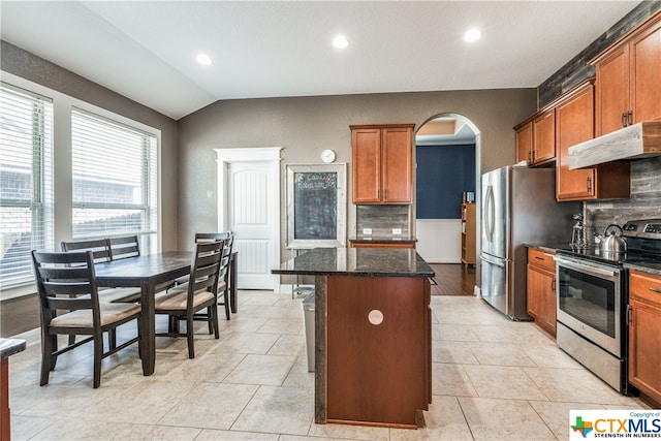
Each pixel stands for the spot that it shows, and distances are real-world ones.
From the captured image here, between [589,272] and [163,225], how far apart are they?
508 cm

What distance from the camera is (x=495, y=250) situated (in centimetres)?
390

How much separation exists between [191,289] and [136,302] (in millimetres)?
678

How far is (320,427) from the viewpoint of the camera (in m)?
1.82

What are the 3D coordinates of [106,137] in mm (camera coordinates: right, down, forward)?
(-2695, -996, 3986)

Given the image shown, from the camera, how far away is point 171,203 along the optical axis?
5168mm

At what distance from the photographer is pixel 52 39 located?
2.92m

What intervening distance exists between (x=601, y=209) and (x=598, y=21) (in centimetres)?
171

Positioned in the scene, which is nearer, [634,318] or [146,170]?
[634,318]

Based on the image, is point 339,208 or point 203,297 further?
point 339,208

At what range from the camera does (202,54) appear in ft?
11.8

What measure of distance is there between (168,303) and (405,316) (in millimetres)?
2001

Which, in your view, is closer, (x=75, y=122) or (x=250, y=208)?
(x=75, y=122)

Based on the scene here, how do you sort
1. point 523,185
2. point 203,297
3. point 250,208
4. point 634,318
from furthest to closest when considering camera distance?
point 250,208 → point 523,185 → point 203,297 → point 634,318

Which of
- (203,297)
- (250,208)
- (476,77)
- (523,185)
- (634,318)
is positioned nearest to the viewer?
(634,318)

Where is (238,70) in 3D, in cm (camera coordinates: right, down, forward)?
(-113, -183, 404)

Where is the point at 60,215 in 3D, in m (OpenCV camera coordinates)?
(-2.70, -0.05, 3.31)

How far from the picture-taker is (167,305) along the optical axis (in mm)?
2729

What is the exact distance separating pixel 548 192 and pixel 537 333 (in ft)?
4.75

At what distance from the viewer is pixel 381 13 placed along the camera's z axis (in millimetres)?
2881

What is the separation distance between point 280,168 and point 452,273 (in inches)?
156

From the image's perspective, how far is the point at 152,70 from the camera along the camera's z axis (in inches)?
151

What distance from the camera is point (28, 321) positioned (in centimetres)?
302
